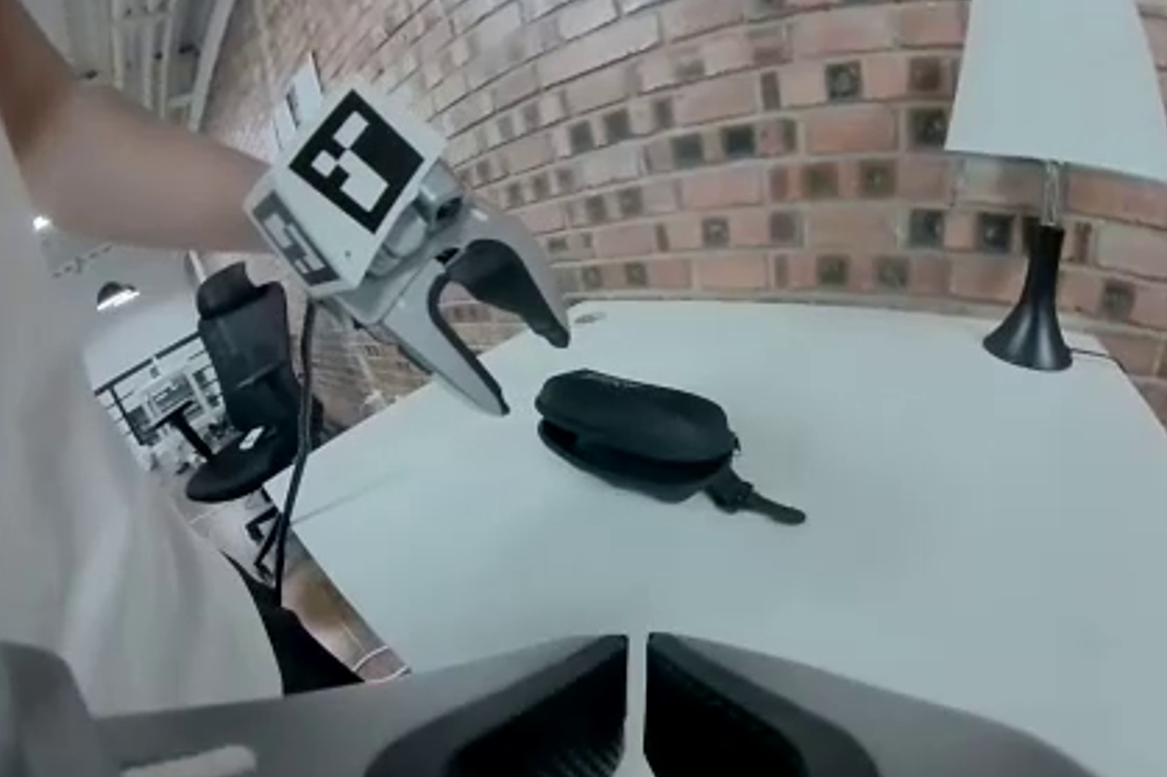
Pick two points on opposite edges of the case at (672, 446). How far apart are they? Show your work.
Actual size ≈ 7.0 cm
Edges: (661, 499), (685, 390)
Size in pixels = √((685 - 661)² + (499 - 390)²) = 112 px
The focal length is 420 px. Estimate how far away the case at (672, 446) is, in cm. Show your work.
Distance from the camera = focal length × actual size / size in pixels = 420 × 7.0 / 112 = 26.2 cm
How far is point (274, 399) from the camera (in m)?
1.298
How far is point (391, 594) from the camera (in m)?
0.233
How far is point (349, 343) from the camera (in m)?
1.548
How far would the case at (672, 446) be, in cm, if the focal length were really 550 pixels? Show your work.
Distance from the camera = focal length × actual size / size in pixels = 550 × 7.0 / 112 = 34.4 cm
